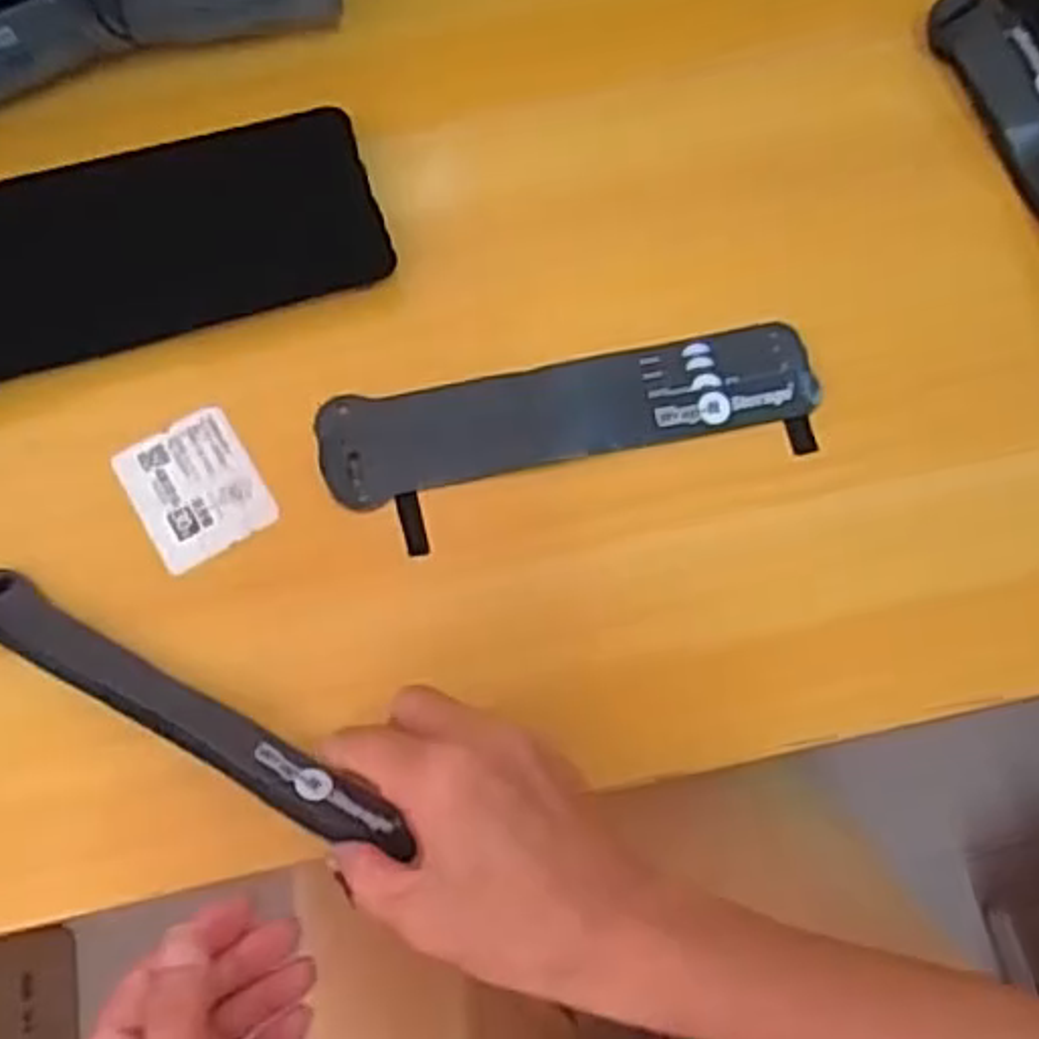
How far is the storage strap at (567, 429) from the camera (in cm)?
46.3
